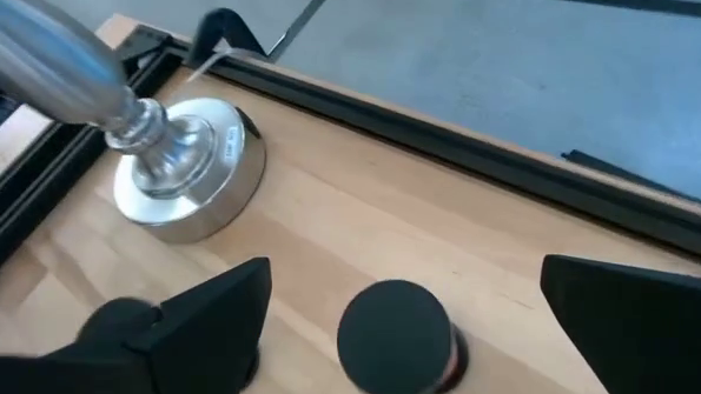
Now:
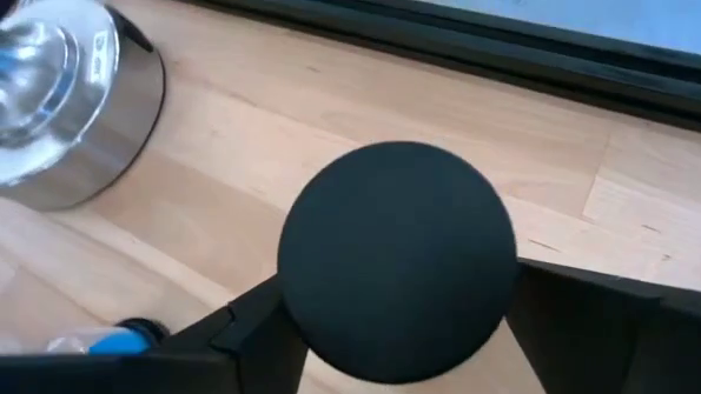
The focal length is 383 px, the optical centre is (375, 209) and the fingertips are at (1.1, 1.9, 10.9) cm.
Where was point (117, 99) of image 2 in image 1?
[238, 173]
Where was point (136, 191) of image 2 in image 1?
[237, 236]
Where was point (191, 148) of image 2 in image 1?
[281, 210]
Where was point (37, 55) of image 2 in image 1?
[195, 142]
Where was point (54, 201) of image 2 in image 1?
[180, 239]
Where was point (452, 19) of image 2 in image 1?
[480, 149]
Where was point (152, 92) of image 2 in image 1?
[257, 166]
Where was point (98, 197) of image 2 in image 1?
[210, 237]
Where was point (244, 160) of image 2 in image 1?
[317, 222]
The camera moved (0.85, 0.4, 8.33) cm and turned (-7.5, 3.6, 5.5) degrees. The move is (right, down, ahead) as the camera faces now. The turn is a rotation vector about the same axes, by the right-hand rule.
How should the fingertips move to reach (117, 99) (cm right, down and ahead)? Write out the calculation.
In image 1: (238, 173)
Lens distortion: small
With the camera's turn undone = (238, 173) rotated by (7.5, -3.6, -5.5) degrees = (202, 135)
Shift in x = 202 - 117 = 85 px
Pixels from centre = 202 - 375 = -173 px
Depth = (focal length * move right - pixels from centre * move ahead) / shift = (383 * 0.85 - (-173) * 8.33) / 85 = (325.55 - (-1441.09)) / 85 = 1766.64 / 85 = 20.8 cm
Right of the camera ≈ -14.2 cm
Down from the camera ≈ -6.1 cm
From the fingertips = (right, down, depth) - fingertips = (-14.2, -6.1, 20.8) - (1.1, 1.9, 10.9) = (-15.3, -8.0, 9.9) cm
Between the fingers? no
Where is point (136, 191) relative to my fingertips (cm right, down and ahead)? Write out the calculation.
In image 1: (237, 236)
Lens distortion: small
With the camera's turn undone = (237, 236) rotated by (7.5, -3.6, -5.5) degrees = (211, 200)
Shift in x = 211 - 136 = 75 px
Pixels from centre = 211 - 375 = -164 px
Depth = (focal length * move right - pixels from centre * move ahead) / shift = (383 * 0.85 - (-164) * 8.33) / 75 = (325.55 - (-1366.12)) / 75 = 1691.67 / 75 = 22.6 cm
Right of the camera ≈ -14.3 cm
Down from the camera ≈ -1.1 cm
From the fingertips = (right, down, depth) - fingertips = (-14.3, -1.1, 22.6) - (1.1, 1.9, 10.9) = (-15.4, -3.0, 11.7) cm
Between the fingers? no
